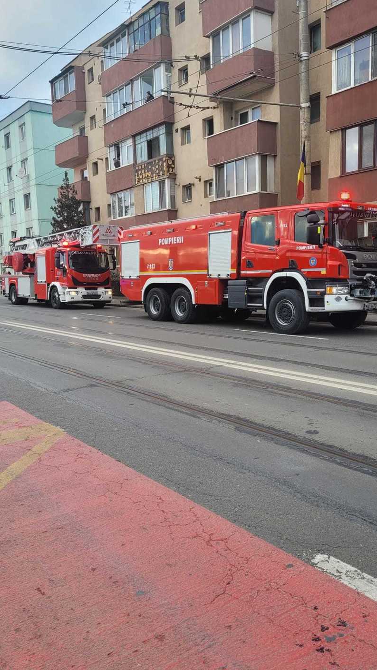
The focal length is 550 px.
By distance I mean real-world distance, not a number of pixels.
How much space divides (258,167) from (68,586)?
21.2 meters

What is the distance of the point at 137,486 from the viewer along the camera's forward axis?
4110 mm

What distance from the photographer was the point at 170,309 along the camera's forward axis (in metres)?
16.5

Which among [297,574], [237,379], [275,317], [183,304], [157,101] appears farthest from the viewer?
[157,101]

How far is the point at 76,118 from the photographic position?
37826mm

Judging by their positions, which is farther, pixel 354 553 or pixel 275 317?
pixel 275 317

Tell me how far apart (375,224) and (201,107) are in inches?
598

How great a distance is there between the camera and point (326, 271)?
11.9 meters

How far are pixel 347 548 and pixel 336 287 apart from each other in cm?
921

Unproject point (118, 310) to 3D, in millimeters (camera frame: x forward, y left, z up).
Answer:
(22092, 2828, 967)

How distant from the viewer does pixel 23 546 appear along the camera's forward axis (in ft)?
10.8

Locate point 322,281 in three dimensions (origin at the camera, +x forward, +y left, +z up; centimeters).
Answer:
(1206, -294, 116)

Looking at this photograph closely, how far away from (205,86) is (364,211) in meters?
16.3

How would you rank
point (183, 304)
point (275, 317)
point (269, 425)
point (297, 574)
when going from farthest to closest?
point (183, 304), point (275, 317), point (269, 425), point (297, 574)

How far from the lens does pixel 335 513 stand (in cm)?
361

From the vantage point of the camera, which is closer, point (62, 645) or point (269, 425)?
point (62, 645)

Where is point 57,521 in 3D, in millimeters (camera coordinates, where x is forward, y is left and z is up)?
(3597, 858, -1220)

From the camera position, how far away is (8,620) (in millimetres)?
2609

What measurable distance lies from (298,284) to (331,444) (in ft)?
26.5

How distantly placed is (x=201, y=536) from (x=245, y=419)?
2.53m

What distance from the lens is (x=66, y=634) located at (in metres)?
2.50

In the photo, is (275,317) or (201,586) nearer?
(201,586)

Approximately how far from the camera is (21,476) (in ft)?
14.4
